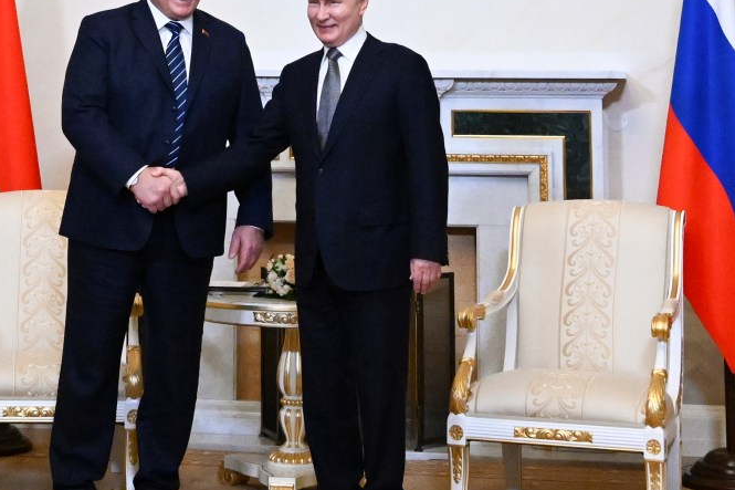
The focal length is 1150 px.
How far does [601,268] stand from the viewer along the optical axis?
4.12 m

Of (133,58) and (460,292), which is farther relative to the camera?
(460,292)

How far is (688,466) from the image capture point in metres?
4.66

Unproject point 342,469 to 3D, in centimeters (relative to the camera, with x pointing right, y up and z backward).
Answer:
(-7, -66, -338)

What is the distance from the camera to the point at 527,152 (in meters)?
4.82

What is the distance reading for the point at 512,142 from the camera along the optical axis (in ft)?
15.8

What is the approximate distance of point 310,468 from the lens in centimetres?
399

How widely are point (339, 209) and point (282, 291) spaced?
90 centimetres

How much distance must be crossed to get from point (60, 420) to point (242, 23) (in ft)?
7.39

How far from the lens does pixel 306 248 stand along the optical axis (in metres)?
3.31

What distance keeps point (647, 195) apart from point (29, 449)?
112 inches

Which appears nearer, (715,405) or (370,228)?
(370,228)

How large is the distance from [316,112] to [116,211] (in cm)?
67

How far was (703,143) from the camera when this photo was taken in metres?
4.30

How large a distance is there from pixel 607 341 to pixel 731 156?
868 millimetres

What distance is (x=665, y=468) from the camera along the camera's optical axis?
3522 mm

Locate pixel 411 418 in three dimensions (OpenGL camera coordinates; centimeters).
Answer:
(19, -73, -487)

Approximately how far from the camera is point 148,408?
3.59 m

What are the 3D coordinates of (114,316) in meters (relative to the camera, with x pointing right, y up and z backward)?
(-0.77, -0.22, -3.47)

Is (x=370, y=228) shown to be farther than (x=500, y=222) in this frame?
No

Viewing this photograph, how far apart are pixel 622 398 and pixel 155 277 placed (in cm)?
147
